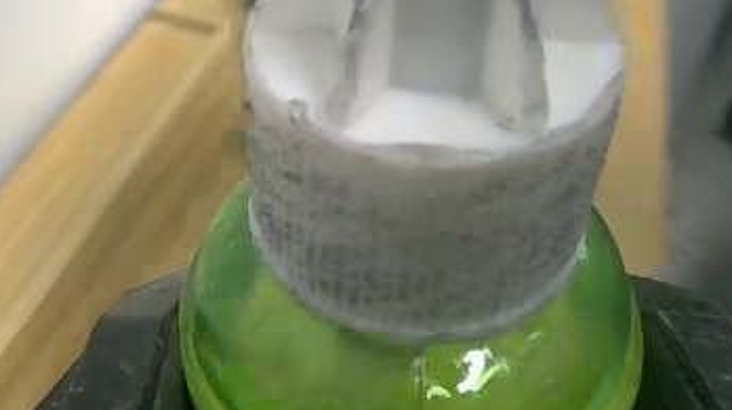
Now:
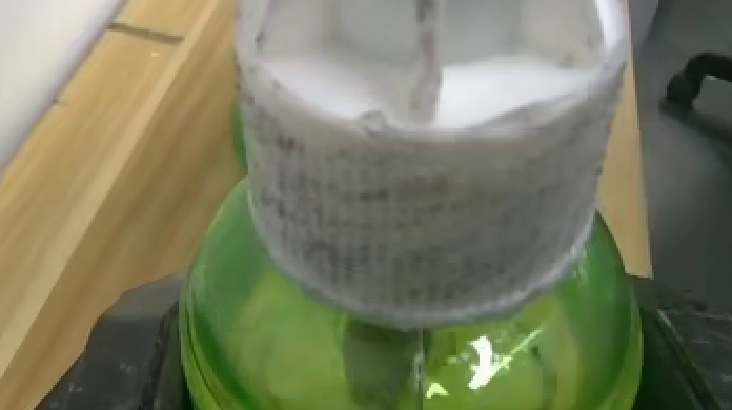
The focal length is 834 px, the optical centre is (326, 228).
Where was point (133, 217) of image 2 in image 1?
[155, 191]
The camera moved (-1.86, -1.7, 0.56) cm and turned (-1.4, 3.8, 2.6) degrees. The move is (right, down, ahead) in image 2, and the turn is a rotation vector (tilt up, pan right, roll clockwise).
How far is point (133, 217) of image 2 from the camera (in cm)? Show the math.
Match in image 1: (155, 191)
Lens distortion: small
With the camera's turn undone = (155, 191) rotated by (1.4, -3.8, -2.6) degrees = (94, 179)
Shift in x = 94 - 133 = -39 px
Pixels from centre = 94 - 326 = -232 px
Depth = (focal length * move right - pixels from centre * move ahead) / shift = (834 * (-1.86) - (-232) * 0.56) / (-39) = (-1551.24 - (-129.92)) / (-39) = -1421.32 / (-39) = 36.4 cm
